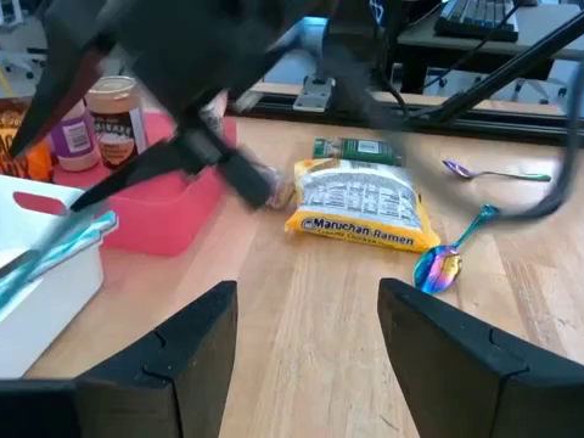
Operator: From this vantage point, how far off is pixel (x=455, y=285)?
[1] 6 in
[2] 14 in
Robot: [2]
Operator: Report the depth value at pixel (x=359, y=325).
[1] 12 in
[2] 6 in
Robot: [1]
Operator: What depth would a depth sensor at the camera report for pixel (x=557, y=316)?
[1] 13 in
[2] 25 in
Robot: [1]
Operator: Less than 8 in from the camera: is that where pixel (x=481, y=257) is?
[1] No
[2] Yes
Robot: [1]
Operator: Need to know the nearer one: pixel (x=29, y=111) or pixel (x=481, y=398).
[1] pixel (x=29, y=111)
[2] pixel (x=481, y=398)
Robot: [2]
